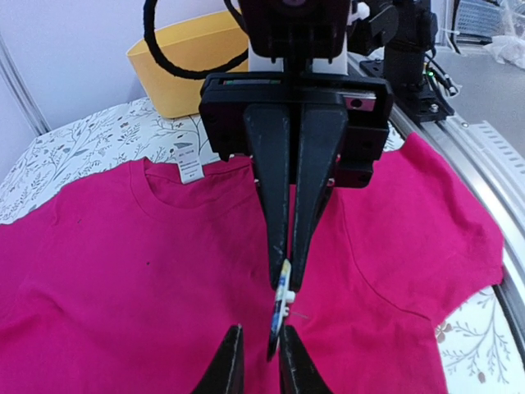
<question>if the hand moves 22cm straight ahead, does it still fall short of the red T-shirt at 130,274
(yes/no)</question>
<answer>No</answer>
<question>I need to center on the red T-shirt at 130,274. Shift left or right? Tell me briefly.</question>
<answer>It's left for the red T-shirt at 130,274.</answer>
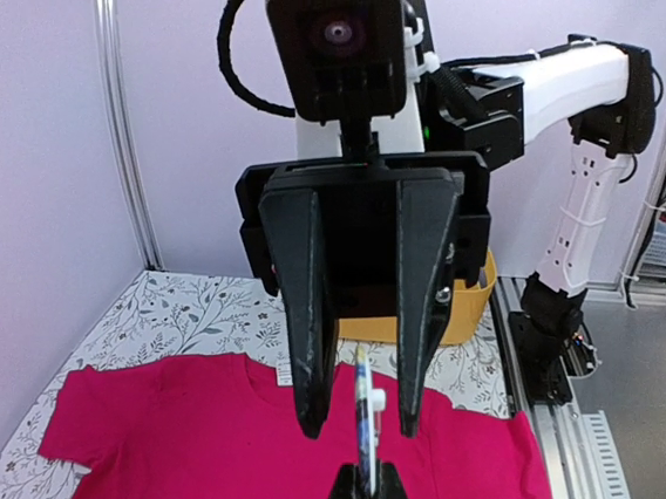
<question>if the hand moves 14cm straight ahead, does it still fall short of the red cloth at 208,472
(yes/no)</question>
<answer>Yes</answer>
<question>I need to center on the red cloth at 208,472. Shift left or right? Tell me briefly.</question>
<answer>It's left for the red cloth at 208,472.</answer>
